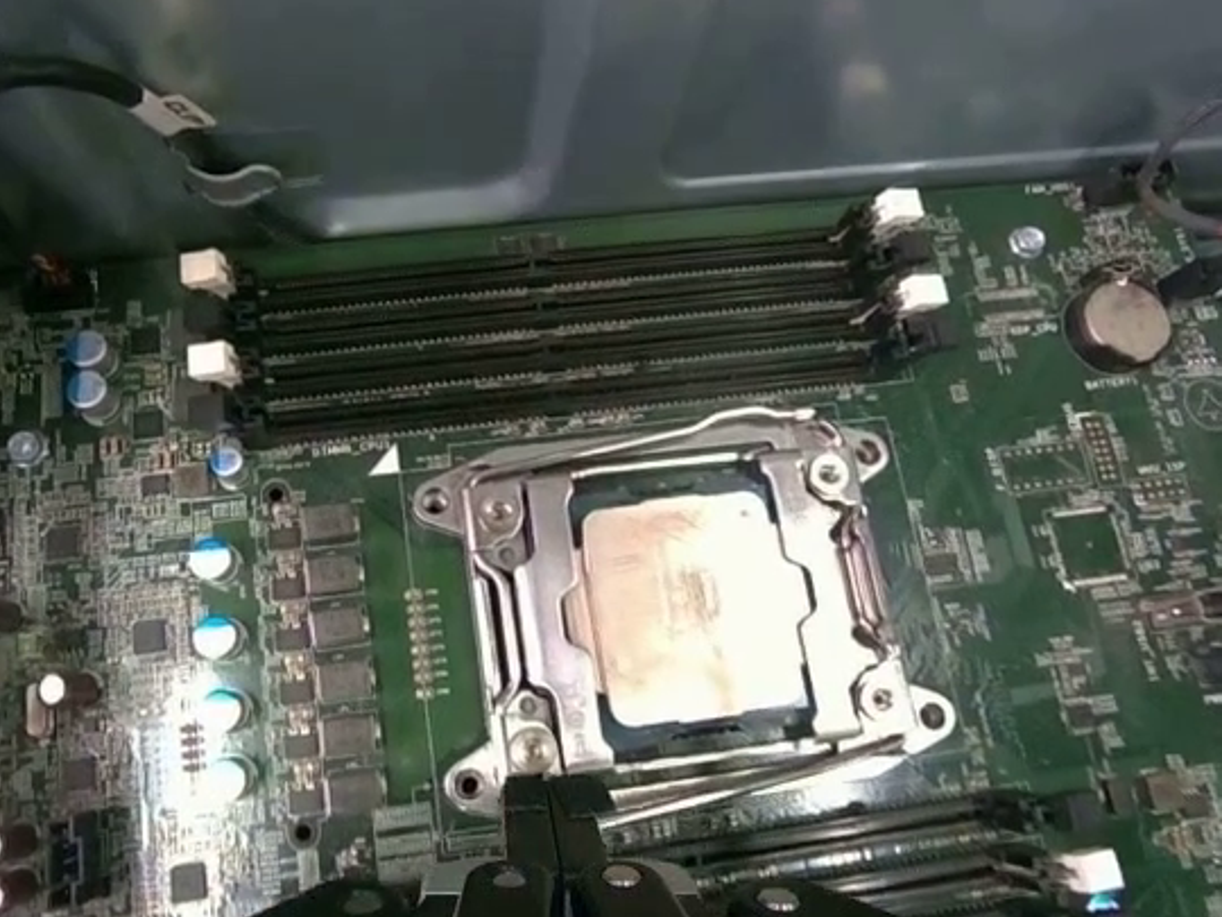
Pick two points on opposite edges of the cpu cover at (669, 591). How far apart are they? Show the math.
Real span ≈ 7.4 cm
Endpoints: (643, 435), (705, 801)
Apparent span = √((705 - 643)² + (801 - 435)²) = 371 px
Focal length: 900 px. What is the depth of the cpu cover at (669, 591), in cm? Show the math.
Distance = focal length × real span / apparent span = 900 × 7.4 / 371 = 18.0 cm
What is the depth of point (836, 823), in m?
0.173
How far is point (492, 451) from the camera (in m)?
0.190
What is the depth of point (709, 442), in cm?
19.1
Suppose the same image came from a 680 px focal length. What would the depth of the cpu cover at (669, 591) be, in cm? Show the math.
Distance = focal length × real span / apparent span = 680 × 7.4 / 371 = 13.6 cm
